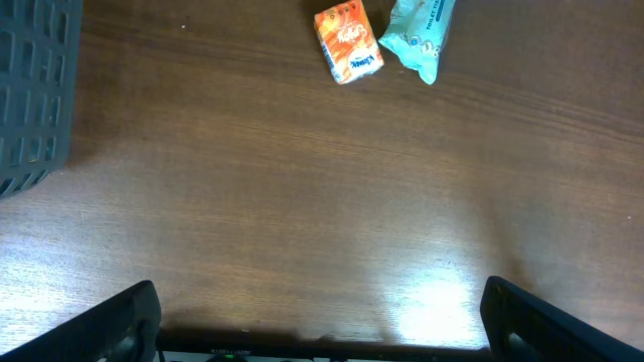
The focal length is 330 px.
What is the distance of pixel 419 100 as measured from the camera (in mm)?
392

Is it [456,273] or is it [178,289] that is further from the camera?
[456,273]

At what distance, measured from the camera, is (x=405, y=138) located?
1.296 feet

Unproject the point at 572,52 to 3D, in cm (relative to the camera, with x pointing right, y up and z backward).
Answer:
(32.0, 16.5, -41.5)

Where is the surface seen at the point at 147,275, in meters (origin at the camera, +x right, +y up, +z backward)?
(-0.199, -0.106, -0.369)

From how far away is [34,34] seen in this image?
0.25m

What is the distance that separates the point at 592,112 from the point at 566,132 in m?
0.05

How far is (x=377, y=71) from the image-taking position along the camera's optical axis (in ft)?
1.25

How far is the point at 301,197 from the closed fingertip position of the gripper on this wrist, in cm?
29.1

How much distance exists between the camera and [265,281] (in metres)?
0.39

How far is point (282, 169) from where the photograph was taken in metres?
0.38

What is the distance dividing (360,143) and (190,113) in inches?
7.62

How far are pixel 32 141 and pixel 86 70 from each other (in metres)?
0.10

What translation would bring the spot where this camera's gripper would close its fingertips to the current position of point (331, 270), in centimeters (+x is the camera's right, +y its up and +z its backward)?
(1.2, -7.6, -30.7)

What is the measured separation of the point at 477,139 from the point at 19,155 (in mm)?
463

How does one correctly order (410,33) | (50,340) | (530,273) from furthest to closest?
1. (530,273)
2. (410,33)
3. (50,340)

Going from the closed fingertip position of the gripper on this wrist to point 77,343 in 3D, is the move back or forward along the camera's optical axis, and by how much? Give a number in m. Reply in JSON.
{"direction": "back", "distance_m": 0.030}

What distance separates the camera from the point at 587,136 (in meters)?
0.43

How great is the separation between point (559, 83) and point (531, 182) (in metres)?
0.13

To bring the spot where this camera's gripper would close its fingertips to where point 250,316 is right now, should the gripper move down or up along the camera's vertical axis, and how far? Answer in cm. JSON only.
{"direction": "down", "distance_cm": 12.9}

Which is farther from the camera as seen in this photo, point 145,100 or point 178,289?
point 178,289

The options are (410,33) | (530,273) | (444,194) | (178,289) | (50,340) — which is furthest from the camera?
(530,273)

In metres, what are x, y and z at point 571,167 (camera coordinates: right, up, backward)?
(0.335, 0.019, -0.436)

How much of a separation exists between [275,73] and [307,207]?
0.513 feet

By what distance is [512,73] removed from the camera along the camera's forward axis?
0.41m

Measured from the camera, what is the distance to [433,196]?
0.41 meters

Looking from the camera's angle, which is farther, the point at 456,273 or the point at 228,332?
the point at 456,273
